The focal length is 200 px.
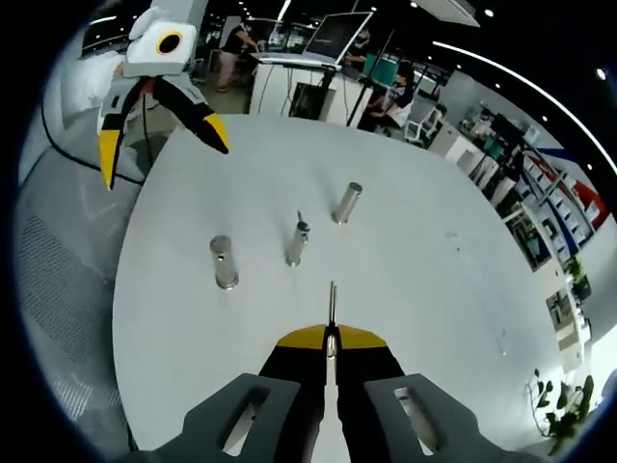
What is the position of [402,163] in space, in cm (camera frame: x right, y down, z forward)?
(23.9, -21.2, 54.0)

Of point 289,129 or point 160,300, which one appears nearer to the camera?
point 160,300

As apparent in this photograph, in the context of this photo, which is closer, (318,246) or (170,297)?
(170,297)

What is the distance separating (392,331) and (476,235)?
42.4cm

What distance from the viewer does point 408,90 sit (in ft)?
5.207

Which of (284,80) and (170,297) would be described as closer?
(170,297)

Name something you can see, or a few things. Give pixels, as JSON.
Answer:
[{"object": "held cotter pin", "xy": [331, 303]}]

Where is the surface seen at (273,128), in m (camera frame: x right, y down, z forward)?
(-0.114, -0.261, 0.441)

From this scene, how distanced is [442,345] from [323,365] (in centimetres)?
24.7

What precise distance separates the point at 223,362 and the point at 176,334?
0.178 feet

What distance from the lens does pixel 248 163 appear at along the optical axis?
33.2 centimetres

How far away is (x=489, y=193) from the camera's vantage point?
9.657ft

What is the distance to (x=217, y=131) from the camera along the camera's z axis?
168 millimetres

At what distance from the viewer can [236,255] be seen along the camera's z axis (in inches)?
8.80

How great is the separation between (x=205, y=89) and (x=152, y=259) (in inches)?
155.88

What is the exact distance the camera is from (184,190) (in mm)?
255

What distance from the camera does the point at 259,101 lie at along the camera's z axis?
1619 mm

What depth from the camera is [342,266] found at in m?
0.258
